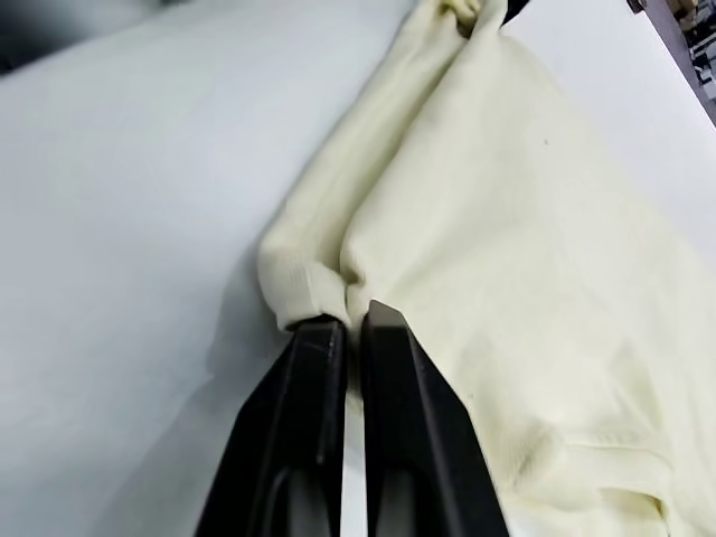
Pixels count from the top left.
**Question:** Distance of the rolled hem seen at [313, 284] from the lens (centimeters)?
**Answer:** The rolled hem seen at [313, 284] sits about 8.6 cm away.

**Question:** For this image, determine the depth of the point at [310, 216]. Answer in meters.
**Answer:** The camera is 0.100 m from the point at [310, 216].

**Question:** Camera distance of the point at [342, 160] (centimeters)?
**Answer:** The point at [342, 160] sits about 11.3 cm away.

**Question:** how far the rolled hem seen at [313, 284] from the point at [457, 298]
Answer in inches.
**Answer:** About 2.3 in.

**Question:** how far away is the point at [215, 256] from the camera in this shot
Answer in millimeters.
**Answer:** Around 85 mm.

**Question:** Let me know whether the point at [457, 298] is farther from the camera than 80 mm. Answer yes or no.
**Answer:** yes

